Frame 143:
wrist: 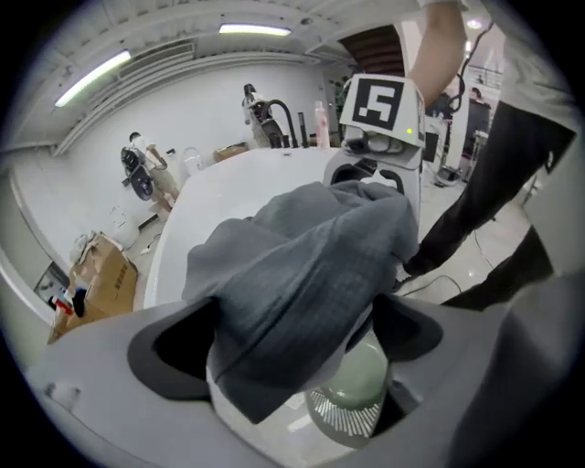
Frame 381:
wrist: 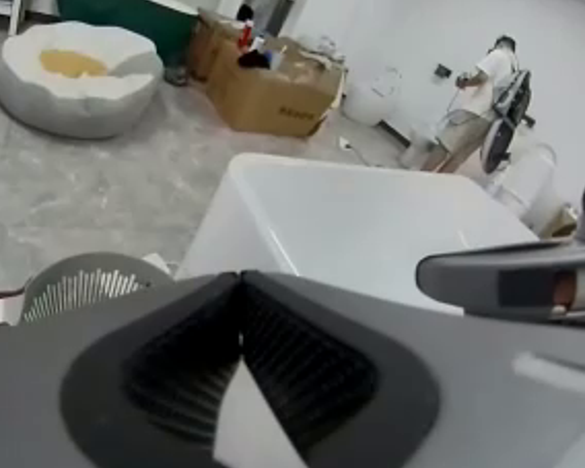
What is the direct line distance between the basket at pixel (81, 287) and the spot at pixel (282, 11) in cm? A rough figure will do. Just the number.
351

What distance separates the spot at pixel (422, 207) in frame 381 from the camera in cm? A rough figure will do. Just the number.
118

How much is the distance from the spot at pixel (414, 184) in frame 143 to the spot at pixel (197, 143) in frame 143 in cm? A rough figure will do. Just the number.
350

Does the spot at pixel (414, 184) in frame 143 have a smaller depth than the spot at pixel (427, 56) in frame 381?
Yes

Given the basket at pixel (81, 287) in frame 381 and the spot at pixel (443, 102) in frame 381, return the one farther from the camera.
spot at pixel (443, 102) in frame 381

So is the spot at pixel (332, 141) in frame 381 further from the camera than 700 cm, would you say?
No

